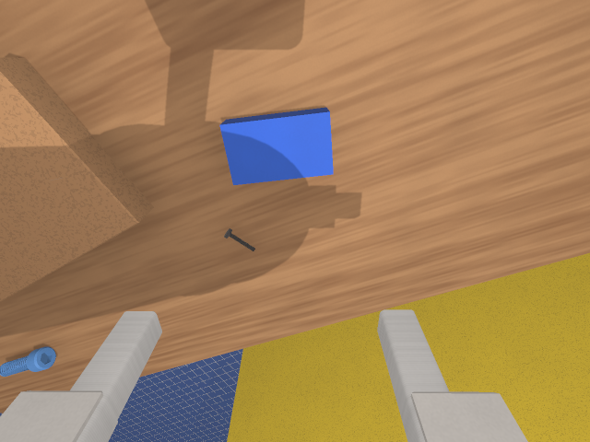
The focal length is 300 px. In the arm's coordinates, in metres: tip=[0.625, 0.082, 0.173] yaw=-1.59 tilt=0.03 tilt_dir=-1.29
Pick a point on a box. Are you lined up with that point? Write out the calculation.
Box: at (53, 183)
Spot straight below the gripper: (280, 200)
Error right in the picture: about -0.126 m
Error up in the picture: about 0.026 m
Picture right, in the arm's axes = (cos(yaw), sin(yaw)) = (cos(-1.59), sin(-1.59)) = (-0.019, -1.000)
Picture up, in the arm's axes = (-sin(yaw), cos(yaw)) = (1.000, -0.019)
Move = error right * picture right + error up * picture up = -0.126 * (-0.019, -1.000) + 0.026 * (1.000, -0.019) = (0.028, 0.126) m
Target = tip + move = (0.625, 0.082) + (0.028, 0.126) = (0.653, 0.208) m
Distance to move = sqrt(0.028^2 + 0.126^2) = 0.129 m
Lined up (within 0.02 m)? 0.129 >= 0.02, so no
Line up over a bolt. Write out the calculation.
Bolt: at (238, 239)
Spot straight below the gripper: (280, 200)
Error right in the picture: about -0.030 m
Error up in the picture: about -0.027 m
Picture right, in the arm's axes = (cos(yaw), sin(yaw)) = (cos(-1.59), sin(-1.59)) = (-0.019, -1.000)
Picture up, in the arm's axes = (-sin(yaw), cos(yaw)) = (1.000, -0.019)
Move = error right * picture right + error up * picture up = -0.030 * (-0.019, -1.000) + (-0.027) * (1.000, -0.019) = (-0.026, 0.031) m
Target = tip + move = (0.625, 0.082) + (-0.026, 0.031) = (0.599, 0.113) m
Distance to move = sqrt((-0.026)^2 + 0.031^2) = 0.040 m
Lined up already (within 0.02 m)? 0.040 >= 0.02, so no
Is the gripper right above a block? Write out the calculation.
Block: at (278, 145)
Spot straight below the gripper: (280, 200)
Error right in the picture: about 0.002 m
Error up in the picture: about 0.041 m
Picture right, in the arm's axes = (cos(yaw), sin(yaw)) = (cos(-1.59), sin(-1.59)) = (-0.019, -1.000)
Picture up, in the arm's axes = (-sin(yaw), cos(yaw)) = (1.000, -0.019)
Move = error right * picture right + error up * picture up = 0.002 * (-0.019, -1.000) + 0.041 * (1.000, -0.019) = (0.041, -0.003) m
Target = tip + move = (0.625, 0.082) + (0.041, -0.003) = (0.666, 0.079) m
Distance to move = sqrt(0.041^2 + (-0.003)^2) = 0.041 m
Lined up (within 0.02 m)? 0.041 >= 0.02, so no
